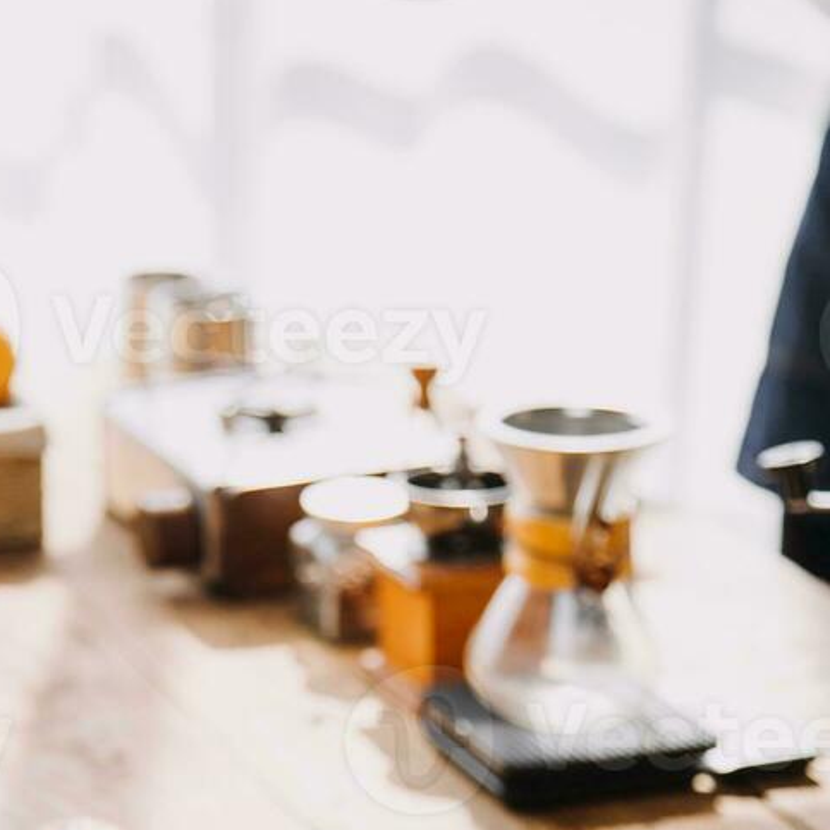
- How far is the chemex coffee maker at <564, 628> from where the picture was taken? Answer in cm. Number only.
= 192.2
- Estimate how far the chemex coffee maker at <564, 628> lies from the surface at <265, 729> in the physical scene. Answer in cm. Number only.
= 22.6
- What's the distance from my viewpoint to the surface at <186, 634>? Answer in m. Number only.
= 2.237
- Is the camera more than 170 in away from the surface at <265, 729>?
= no
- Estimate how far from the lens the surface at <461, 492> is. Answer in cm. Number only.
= 207.8
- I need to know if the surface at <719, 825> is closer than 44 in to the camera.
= no
